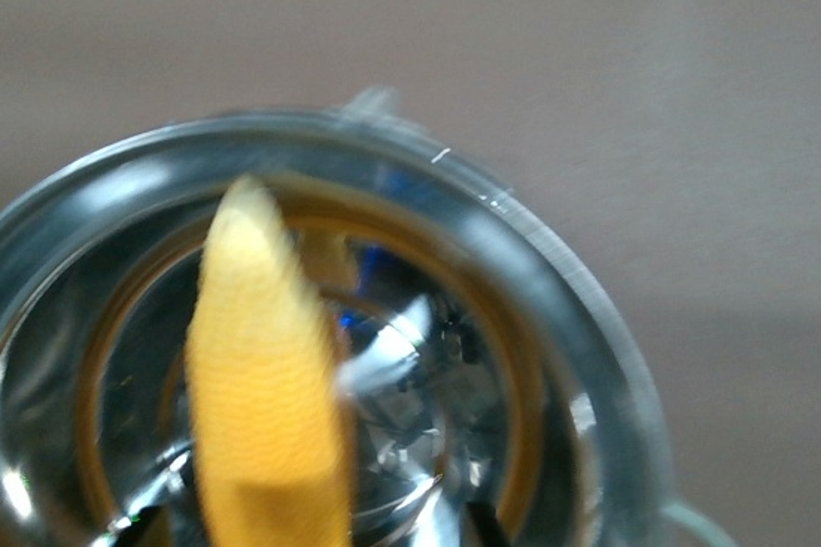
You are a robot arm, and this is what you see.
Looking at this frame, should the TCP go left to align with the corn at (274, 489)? Yes
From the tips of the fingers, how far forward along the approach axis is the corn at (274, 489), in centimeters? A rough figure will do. Approximately 2 cm
